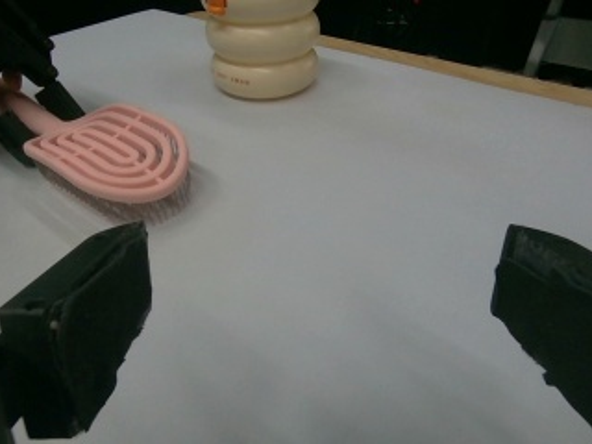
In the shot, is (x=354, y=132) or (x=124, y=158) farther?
(x=354, y=132)

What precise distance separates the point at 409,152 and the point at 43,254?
0.246m

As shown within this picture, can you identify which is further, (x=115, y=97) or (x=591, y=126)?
(x=115, y=97)

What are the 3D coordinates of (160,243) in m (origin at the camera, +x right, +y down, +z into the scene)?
(-0.077, 0.012, 0.225)

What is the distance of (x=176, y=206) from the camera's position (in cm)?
24.9

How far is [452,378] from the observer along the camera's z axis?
16.5 centimetres

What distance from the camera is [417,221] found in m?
0.238

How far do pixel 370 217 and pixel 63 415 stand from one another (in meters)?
0.200

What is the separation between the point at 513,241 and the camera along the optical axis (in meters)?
0.086

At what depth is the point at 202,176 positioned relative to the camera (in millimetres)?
274

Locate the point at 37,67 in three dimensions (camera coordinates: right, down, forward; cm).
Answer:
(-18.8, -11.3, 28.3)

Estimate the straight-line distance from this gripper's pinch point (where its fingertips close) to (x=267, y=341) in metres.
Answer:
0.082

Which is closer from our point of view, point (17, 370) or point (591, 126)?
point (17, 370)

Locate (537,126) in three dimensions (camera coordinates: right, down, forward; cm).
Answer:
(19.0, -7.5, 32.3)

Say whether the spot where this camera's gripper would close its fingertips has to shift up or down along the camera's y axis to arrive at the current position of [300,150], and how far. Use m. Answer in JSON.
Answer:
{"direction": "up", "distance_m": 0.059}

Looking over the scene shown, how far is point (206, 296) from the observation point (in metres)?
0.196

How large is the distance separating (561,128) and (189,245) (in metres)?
0.298

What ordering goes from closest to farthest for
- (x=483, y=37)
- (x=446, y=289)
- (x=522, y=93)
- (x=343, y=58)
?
(x=446, y=289) < (x=522, y=93) < (x=343, y=58) < (x=483, y=37)

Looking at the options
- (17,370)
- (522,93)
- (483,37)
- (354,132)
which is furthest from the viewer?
(483,37)

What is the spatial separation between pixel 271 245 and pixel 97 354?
0.520 feet

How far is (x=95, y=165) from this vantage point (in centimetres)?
22.8

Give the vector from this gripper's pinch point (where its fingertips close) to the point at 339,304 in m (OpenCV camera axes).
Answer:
(0.016, 0.033, 0.080)

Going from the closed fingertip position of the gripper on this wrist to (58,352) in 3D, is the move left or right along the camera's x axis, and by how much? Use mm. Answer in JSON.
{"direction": "left", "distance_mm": 39}

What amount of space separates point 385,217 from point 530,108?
205mm

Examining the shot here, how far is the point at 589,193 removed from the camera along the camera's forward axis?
0.257 metres

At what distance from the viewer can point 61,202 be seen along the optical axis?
0.830 ft

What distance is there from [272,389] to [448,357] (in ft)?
0.246
